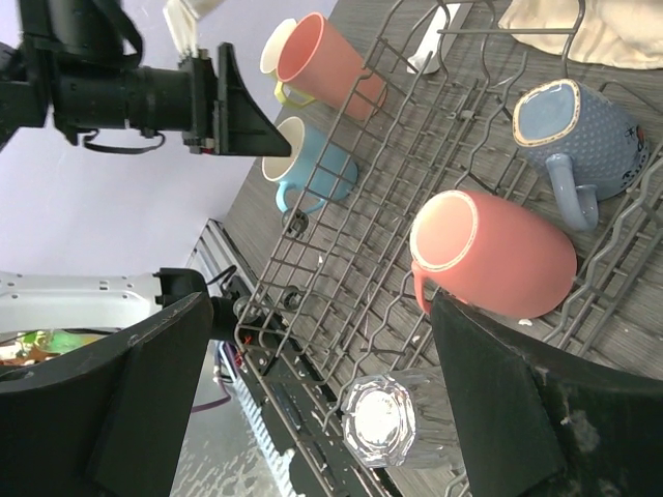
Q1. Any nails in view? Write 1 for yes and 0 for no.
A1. 0

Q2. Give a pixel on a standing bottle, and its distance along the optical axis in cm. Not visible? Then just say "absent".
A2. absent

